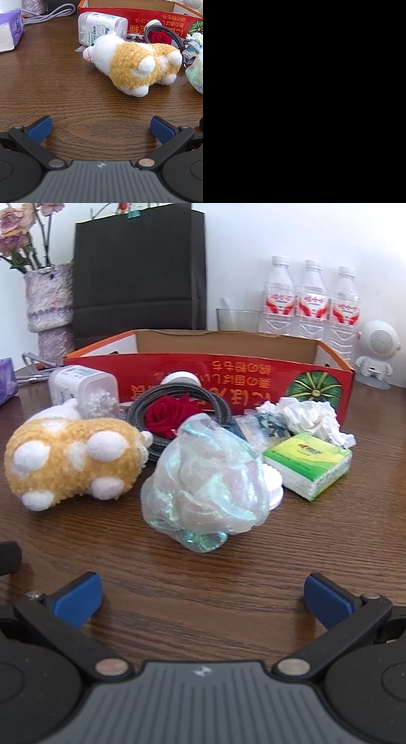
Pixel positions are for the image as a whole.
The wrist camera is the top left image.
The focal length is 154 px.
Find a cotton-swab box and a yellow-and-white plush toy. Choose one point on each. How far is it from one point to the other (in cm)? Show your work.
Cotton-swab box: pixel (100, 28), depth ≈ 24.1 cm
Yellow-and-white plush toy: pixel (136, 68), depth ≈ 15.4 cm
Gap across the image ≈ 8.1 cm
Depth gap = 24.1 - 15.4 = 8.7 cm
Distance = √(gap across the image² + depth gap²) = √(8.1² + 8.7²) = 11.9 cm
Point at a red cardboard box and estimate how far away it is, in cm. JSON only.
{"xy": [144, 9], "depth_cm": 27.9}
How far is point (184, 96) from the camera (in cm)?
18.6
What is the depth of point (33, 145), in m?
0.071
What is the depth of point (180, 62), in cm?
17.6
